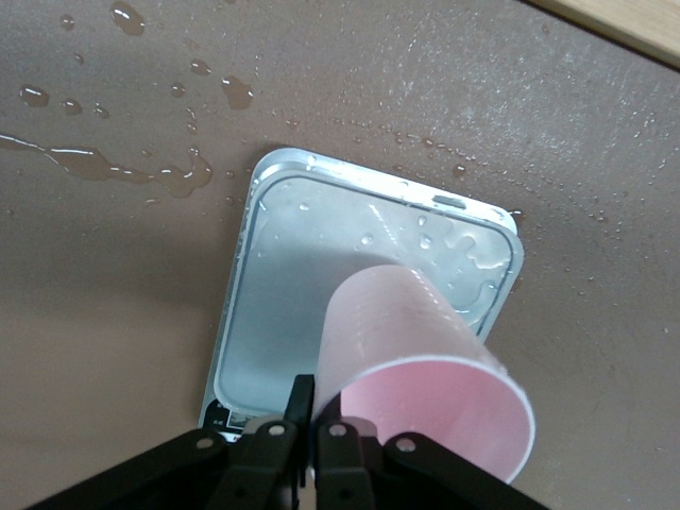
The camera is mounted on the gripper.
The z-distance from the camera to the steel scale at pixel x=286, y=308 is 0.214 meters.
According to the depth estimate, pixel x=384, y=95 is 0.212 meters from the camera.
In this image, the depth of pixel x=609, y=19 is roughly 0.198 meters.
